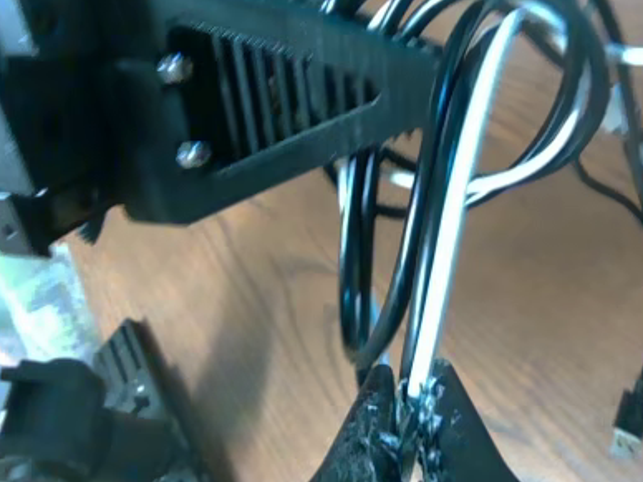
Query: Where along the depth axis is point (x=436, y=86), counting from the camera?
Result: 12 centimetres
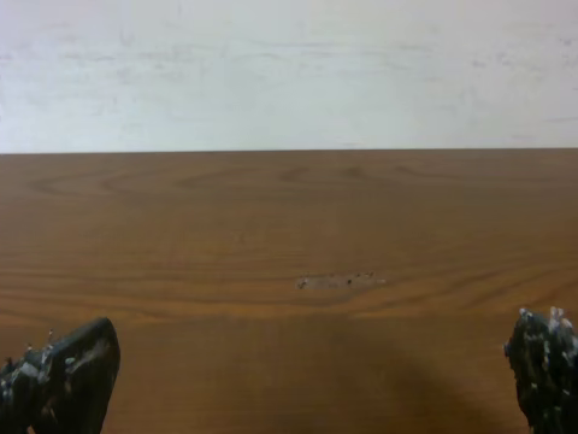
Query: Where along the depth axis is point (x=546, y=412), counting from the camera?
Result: 8 centimetres
